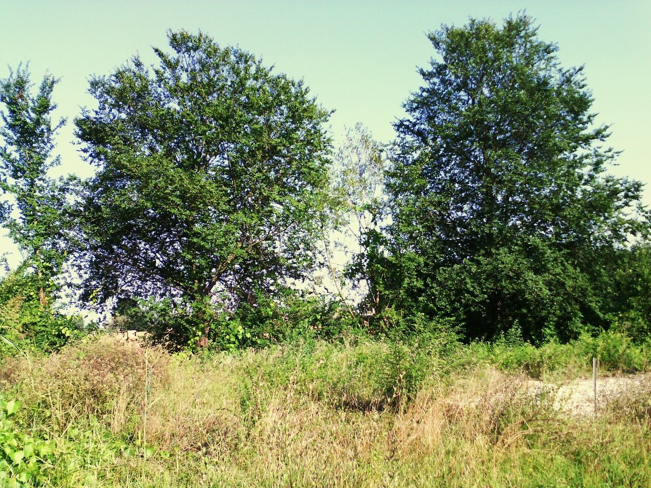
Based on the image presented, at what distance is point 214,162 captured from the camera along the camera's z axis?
16.0 meters

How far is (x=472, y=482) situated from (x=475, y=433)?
952 mm

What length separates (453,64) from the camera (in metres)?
17.6

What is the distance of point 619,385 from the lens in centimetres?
672

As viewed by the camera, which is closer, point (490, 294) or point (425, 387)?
point (425, 387)

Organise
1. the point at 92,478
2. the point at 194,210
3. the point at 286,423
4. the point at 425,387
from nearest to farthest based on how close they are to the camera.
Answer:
the point at 92,478 < the point at 286,423 < the point at 425,387 < the point at 194,210

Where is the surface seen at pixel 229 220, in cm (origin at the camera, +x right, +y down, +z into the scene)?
(-318, -76, 1490)

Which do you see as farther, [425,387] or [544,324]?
[544,324]

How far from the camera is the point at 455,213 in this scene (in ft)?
55.4

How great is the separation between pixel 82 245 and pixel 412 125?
13.0 metres

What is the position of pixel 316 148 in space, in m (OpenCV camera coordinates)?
(-0.34, -3.42, 16.22)

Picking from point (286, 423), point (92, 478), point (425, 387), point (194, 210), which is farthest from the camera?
point (194, 210)

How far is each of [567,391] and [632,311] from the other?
34.5 ft

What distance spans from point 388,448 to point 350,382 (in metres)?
2.20

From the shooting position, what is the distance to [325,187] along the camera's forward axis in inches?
635

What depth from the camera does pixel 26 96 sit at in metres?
14.2

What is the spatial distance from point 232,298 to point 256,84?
302 inches

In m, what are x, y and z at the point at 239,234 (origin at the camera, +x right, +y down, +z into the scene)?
(-2.82, -0.32, 14.76)

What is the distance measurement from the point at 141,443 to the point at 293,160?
12376 mm

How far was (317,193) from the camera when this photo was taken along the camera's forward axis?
15609 mm

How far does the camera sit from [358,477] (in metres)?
3.80

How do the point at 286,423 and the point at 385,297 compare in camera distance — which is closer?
the point at 286,423

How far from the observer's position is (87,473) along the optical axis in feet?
13.2
